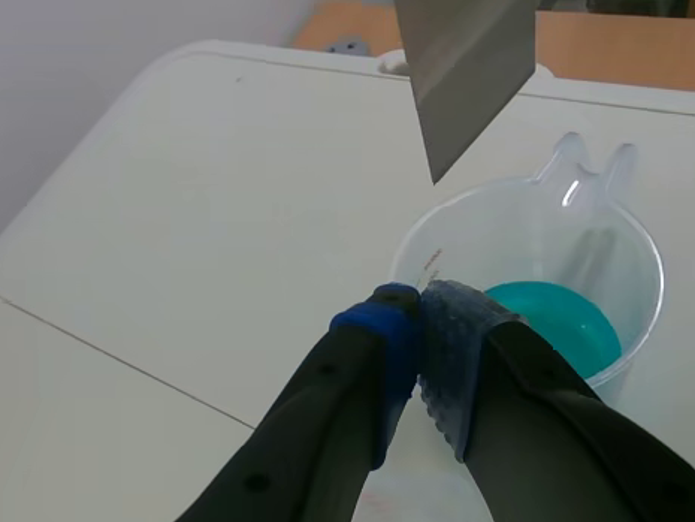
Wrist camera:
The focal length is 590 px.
Operator: Taking depth into account, what's the distance between the surface at (553, 480) and the surface at (535, 428)?
Robot: About 8mm apart.
Operator: is the surface at (637, 97) closer than 200mm to the camera
Robot: no
Operator: I'd like to know the distance between the surface at (386, 192) and the surface at (350, 373).
Robot: Close to 284mm.
Operator: depth from camera for the surface at (428, 196)
Robot: Looks like 358mm.
Operator: The surface at (637, 97) from the surface at (417, 144), distance?
Robot: approx 135mm
Operator: What's the distance from my viewpoint to the surface at (386, 192)?
Robot: The depth is 370mm.
